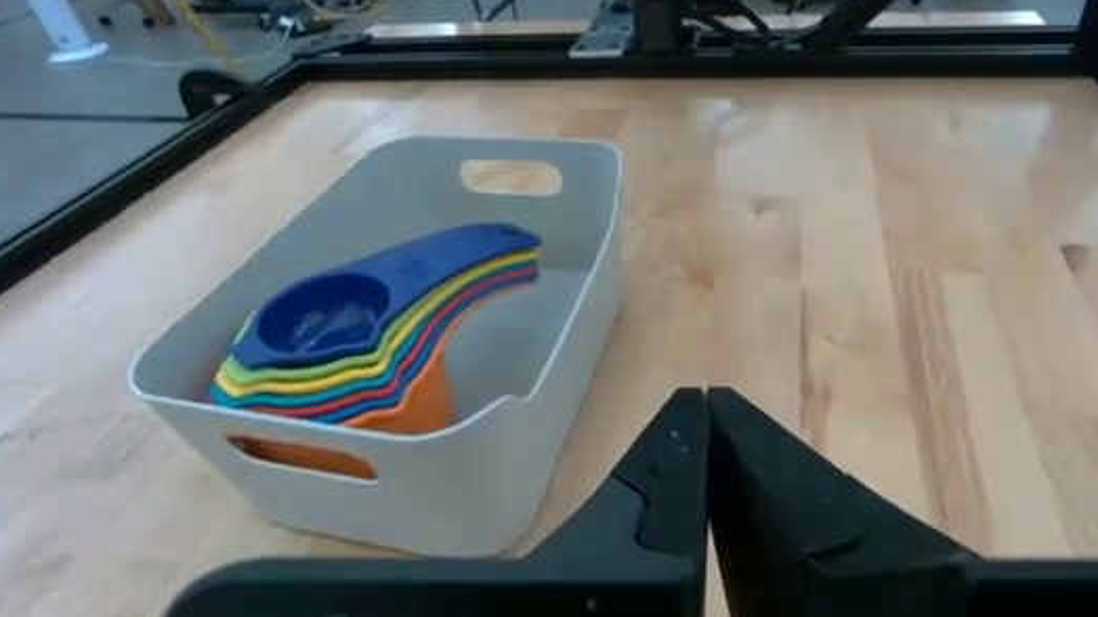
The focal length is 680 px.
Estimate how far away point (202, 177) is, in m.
0.531
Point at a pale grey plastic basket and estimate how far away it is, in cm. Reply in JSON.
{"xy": [450, 502], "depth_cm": 22.1}
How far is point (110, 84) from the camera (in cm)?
354.7
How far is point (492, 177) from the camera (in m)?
0.401
